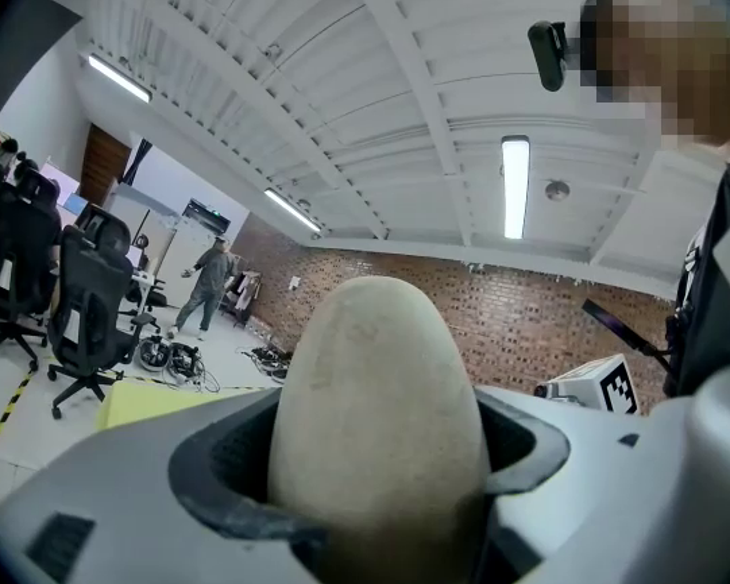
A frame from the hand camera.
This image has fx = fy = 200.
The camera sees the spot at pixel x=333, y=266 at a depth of 401cm.
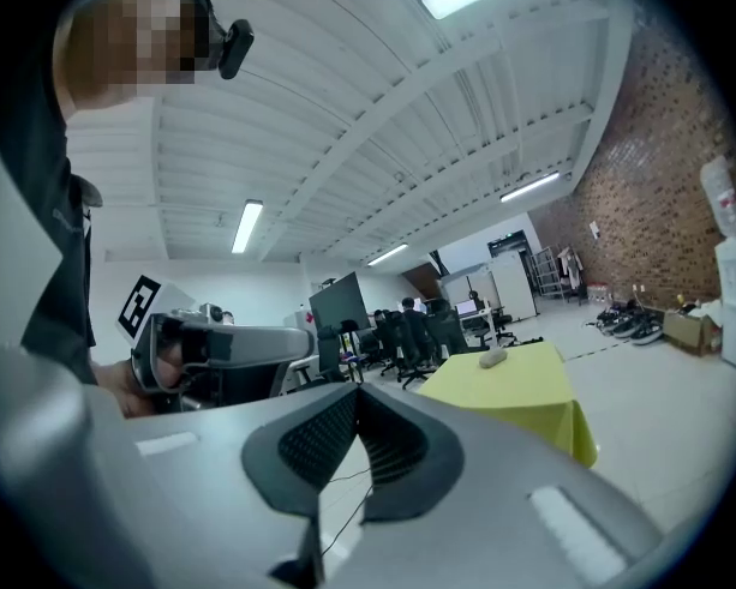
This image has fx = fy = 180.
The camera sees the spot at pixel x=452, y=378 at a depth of 77cm.
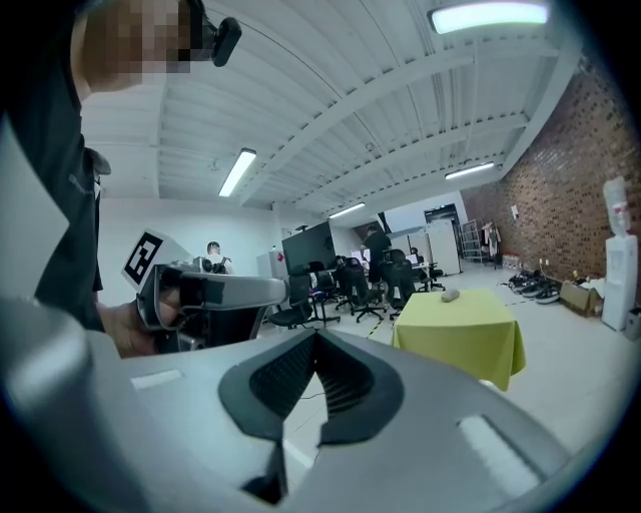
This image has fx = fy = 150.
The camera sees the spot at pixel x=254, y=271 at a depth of 322cm.
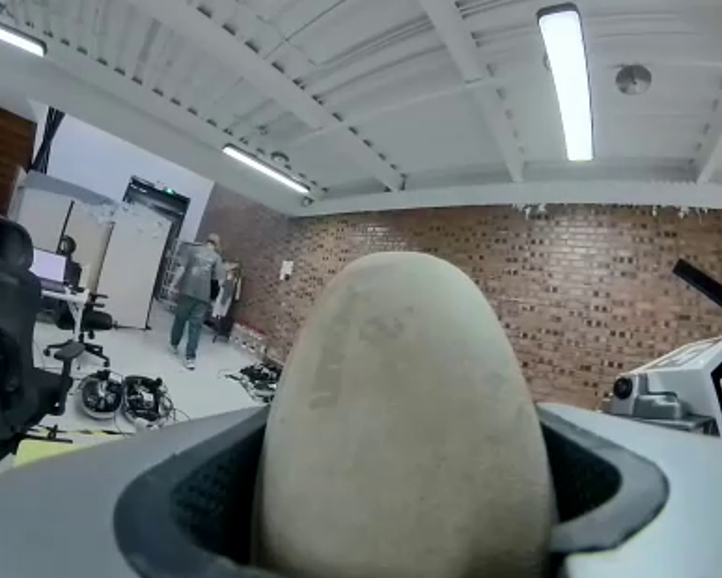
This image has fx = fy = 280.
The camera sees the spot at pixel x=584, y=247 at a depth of 192cm.
